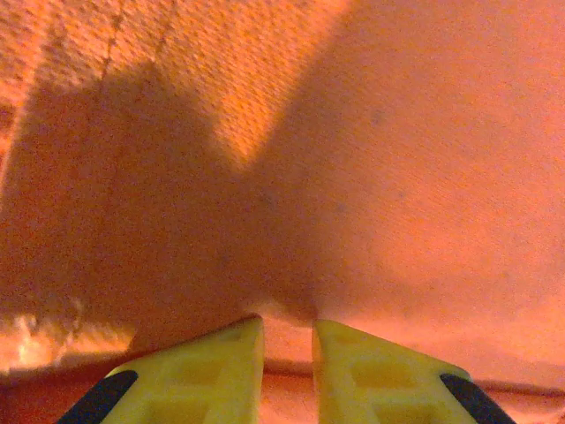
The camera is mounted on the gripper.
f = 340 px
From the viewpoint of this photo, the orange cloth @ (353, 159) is 81 mm away.
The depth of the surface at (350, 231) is 91 mm.
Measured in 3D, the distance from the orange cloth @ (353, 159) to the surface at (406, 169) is 18 mm.
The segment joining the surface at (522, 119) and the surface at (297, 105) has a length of 74 mm.
